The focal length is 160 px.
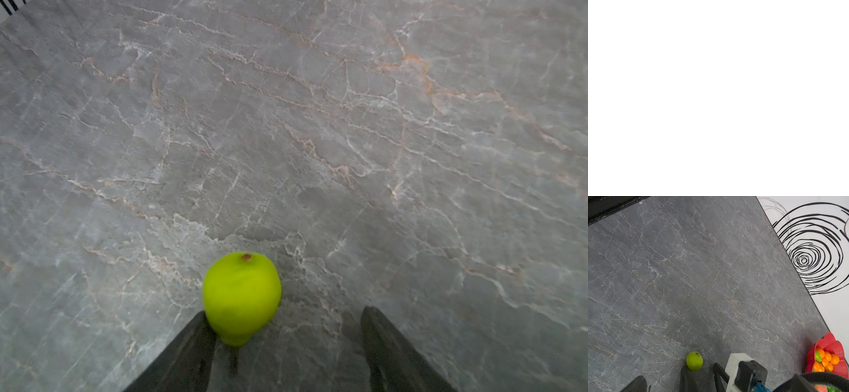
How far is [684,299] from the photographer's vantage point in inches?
12.20

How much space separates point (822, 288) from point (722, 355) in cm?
47.8

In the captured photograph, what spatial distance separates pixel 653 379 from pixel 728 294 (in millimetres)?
215

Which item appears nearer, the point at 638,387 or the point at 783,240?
the point at 638,387

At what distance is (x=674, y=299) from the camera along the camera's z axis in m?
0.30

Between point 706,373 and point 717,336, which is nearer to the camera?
point 706,373

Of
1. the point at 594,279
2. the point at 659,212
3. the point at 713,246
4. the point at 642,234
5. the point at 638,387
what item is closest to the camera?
the point at 638,387

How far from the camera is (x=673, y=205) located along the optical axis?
32.1 cm

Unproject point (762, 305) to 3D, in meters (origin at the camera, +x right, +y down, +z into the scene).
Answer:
(0.123, 0.029, 0.432)

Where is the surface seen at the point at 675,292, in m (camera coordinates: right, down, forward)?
(-0.083, -0.002, 0.300)

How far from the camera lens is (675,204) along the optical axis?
12.75 inches

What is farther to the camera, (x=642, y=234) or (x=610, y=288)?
(x=642, y=234)

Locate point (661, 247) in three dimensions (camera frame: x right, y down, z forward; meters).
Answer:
(-0.109, -0.083, 0.297)

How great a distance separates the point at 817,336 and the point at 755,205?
485mm

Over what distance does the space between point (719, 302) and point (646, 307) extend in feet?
0.50

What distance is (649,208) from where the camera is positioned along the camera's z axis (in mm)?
293

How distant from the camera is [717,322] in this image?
344mm

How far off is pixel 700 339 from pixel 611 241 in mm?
224

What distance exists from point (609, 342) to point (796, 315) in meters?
0.51

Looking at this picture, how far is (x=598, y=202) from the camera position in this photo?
0.27 metres

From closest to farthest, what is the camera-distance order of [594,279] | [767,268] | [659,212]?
[594,279]
[659,212]
[767,268]

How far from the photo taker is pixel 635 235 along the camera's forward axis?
27.4cm

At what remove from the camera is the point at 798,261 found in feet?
1.89
